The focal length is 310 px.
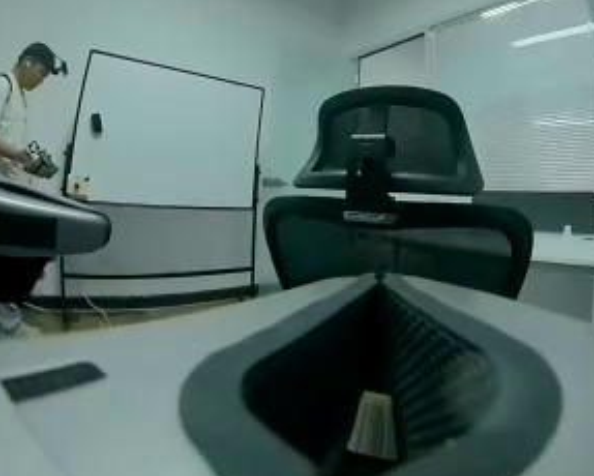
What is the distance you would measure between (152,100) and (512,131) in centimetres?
246.0

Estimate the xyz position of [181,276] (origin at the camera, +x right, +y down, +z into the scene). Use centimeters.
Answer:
(-91.6, 32.6, 263.6)

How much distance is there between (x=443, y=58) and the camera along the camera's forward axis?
1.982 m

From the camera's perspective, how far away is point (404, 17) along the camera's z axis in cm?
223.5

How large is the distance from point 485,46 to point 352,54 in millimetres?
1532

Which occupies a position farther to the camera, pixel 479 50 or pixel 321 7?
pixel 321 7

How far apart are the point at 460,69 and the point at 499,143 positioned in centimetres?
69.1

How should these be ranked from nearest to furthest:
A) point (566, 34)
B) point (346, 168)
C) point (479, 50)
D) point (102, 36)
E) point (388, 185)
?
point (388, 185), point (346, 168), point (566, 34), point (479, 50), point (102, 36)

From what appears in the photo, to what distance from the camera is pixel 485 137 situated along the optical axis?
1818 millimetres

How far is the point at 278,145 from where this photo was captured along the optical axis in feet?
9.120

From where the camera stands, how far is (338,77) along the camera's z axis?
2909 mm

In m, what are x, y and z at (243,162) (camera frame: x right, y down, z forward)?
(-0.415, -0.544, 2.353)

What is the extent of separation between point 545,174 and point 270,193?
7.131ft

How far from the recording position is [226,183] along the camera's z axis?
2.342 m

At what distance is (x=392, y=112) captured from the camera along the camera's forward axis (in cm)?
47.0

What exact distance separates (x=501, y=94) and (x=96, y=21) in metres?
3.087

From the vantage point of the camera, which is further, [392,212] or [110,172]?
[110,172]

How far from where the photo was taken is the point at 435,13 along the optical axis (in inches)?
76.46

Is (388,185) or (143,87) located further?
(143,87)

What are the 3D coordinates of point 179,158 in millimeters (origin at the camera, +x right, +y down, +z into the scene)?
(-834, -508, 2162)

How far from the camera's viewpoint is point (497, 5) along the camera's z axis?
1.478 meters

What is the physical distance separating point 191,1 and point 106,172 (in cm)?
157.0

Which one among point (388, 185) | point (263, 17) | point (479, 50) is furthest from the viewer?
point (263, 17)
